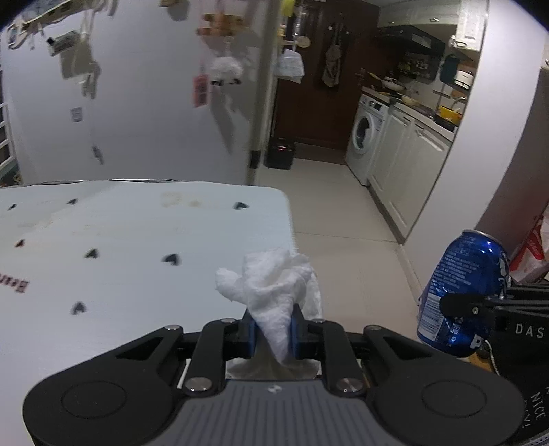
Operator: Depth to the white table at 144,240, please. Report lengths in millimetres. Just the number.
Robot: 418
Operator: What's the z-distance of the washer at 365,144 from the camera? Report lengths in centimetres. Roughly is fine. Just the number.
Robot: 216
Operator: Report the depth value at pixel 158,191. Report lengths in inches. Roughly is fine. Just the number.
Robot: 21
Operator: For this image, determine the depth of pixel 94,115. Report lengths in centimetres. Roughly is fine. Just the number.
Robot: 65
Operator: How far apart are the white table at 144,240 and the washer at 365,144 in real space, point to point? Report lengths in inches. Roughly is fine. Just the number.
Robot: 90
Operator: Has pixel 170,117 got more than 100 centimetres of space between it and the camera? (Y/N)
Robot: N
